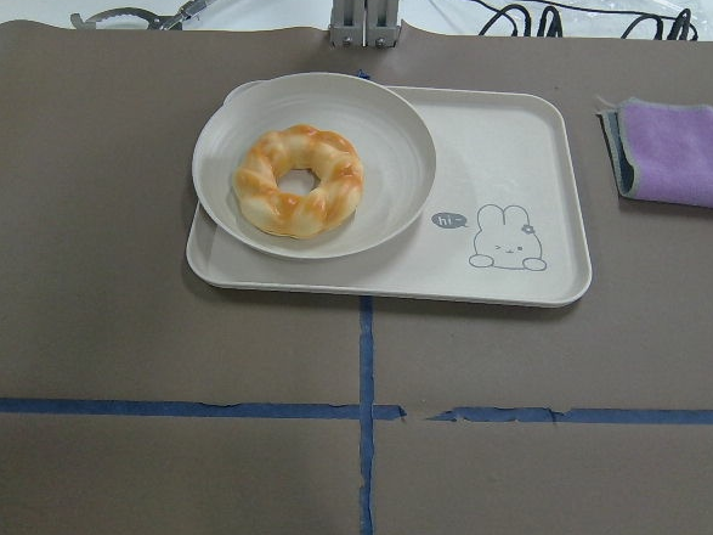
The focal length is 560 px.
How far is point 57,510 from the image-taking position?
1.119 ft

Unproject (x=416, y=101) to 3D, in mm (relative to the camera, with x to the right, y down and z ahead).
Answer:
(56, -156, 535)

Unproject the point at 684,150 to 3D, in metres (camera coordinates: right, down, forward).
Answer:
(0.284, -0.102, 0.495)

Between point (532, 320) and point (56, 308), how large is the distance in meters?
0.352

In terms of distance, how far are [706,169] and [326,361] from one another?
1.170 feet

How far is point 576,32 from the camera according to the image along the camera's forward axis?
2.540ft

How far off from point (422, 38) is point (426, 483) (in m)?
0.441

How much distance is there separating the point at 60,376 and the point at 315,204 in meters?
0.216

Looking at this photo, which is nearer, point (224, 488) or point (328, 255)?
point (224, 488)

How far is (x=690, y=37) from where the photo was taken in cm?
68.3

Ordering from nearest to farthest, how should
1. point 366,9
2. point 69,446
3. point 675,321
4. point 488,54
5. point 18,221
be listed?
point 69,446, point 675,321, point 18,221, point 366,9, point 488,54

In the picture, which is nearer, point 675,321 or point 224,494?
point 224,494

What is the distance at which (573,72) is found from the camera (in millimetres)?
567

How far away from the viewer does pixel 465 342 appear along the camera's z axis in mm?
408

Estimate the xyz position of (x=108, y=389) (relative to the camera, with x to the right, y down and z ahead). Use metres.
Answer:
(-0.169, 0.083, 0.382)

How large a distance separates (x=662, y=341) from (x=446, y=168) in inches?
8.51

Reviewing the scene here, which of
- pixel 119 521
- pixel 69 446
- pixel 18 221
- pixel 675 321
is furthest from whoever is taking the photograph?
pixel 18 221

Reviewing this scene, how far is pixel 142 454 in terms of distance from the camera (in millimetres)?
360

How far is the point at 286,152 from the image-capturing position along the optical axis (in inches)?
18.06

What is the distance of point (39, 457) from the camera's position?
35.7 centimetres

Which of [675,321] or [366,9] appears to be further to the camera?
[366,9]

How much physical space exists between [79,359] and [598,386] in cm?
36.2

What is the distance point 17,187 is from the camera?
0.472 metres
